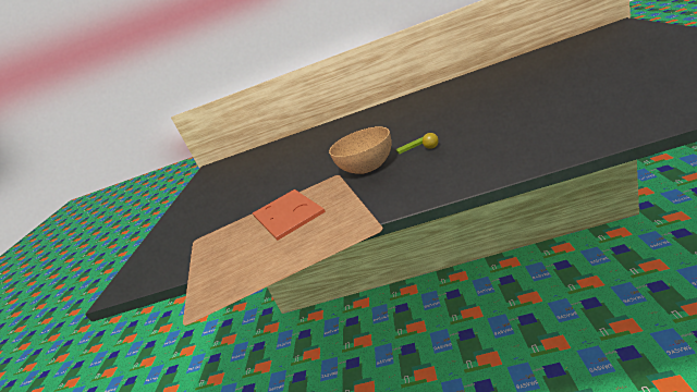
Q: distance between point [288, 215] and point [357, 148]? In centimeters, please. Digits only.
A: 31
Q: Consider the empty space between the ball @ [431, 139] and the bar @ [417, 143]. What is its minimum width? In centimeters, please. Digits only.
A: 4
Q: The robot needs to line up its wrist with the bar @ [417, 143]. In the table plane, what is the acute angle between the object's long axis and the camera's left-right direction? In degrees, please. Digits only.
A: 17
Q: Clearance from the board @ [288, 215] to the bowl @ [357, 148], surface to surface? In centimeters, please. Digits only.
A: 12
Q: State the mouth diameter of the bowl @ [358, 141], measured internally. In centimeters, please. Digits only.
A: 17
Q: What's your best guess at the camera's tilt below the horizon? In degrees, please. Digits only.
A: 26
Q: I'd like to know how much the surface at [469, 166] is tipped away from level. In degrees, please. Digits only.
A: 0
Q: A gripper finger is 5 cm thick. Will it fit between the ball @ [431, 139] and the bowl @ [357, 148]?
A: yes
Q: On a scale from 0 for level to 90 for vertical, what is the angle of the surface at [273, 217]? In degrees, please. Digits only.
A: 0
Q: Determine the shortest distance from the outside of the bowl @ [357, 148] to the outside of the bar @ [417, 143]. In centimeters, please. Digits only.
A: 3
